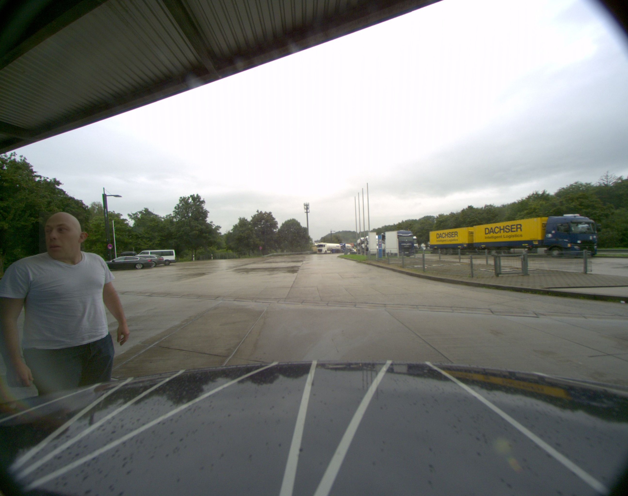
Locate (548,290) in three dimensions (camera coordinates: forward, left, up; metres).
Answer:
(6.78, -7.16, -1.24)

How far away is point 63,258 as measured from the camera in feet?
4.72

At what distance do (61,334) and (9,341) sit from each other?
0.20 meters

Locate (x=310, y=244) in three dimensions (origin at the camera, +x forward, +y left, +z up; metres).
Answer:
(73.96, 1.44, 2.07)

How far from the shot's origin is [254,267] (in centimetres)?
2120

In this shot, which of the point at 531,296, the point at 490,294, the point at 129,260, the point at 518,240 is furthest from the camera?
the point at 518,240

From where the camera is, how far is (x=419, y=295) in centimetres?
738

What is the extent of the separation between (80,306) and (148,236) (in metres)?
45.3

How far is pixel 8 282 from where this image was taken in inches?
49.7

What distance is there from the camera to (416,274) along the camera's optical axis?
11.5 meters

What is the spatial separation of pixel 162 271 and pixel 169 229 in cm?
2555

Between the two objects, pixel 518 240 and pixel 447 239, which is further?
pixel 447 239

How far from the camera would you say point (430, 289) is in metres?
8.32

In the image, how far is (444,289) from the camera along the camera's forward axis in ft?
27.6

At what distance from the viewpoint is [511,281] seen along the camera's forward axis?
27.2ft

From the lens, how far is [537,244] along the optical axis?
2211 cm

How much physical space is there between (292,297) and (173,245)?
136 feet

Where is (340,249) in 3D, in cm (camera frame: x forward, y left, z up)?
(7982, -898, 51)

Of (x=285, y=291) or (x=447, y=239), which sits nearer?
(x=285, y=291)

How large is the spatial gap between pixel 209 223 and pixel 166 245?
875 centimetres

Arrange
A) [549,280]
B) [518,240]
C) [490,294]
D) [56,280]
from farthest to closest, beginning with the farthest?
[518,240] → [549,280] → [490,294] → [56,280]

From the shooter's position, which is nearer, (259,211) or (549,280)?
(549,280)

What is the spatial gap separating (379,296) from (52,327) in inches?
279
